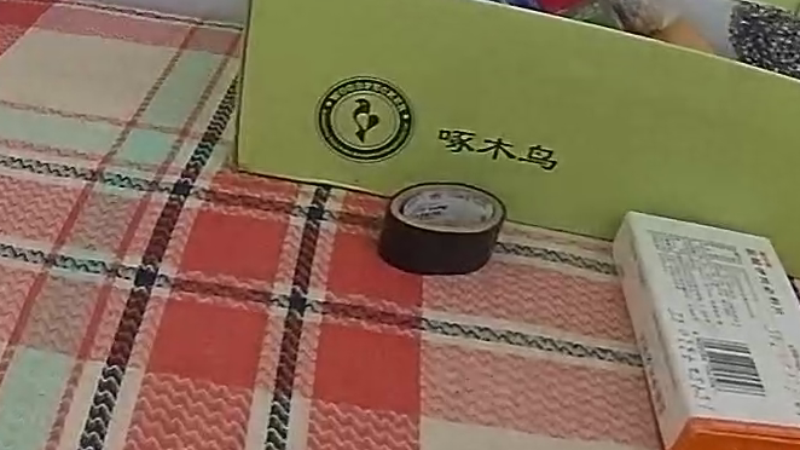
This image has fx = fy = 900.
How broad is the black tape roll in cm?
I'd say 4.2 cm.
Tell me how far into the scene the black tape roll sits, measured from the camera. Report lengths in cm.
I'd estimate 30.6 cm.
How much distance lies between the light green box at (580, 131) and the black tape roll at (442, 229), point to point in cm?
Around 6.6 cm.
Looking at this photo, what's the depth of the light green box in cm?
That's 32.1 cm.
